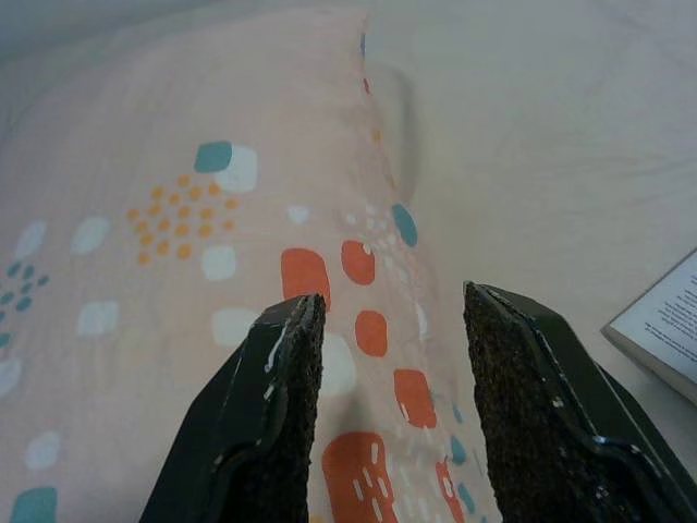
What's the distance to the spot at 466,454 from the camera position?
22.3 cm
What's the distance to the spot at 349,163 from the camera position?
28.2 cm
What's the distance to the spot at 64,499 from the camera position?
15.8 cm
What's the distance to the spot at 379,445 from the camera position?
18.4 cm
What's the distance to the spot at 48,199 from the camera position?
25.0 cm
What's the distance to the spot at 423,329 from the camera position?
23.8 cm
